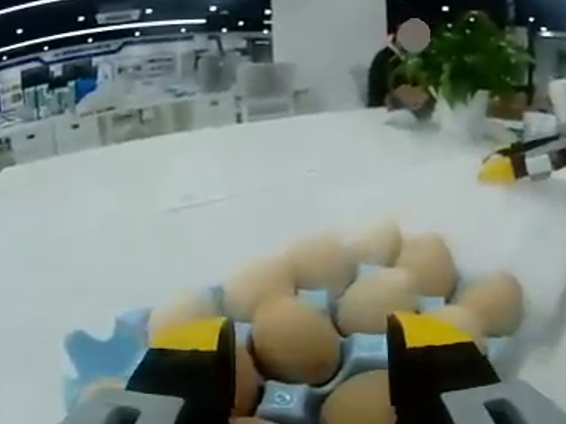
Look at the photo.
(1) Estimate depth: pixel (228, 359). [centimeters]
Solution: 9.6 centimeters
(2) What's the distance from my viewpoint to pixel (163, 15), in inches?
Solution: 173.5 inches
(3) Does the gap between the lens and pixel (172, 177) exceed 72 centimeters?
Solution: no
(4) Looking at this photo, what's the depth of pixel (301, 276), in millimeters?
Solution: 187 millimeters
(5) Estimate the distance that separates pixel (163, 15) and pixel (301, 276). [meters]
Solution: 5.734 meters
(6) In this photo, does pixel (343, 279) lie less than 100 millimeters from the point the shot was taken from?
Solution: no
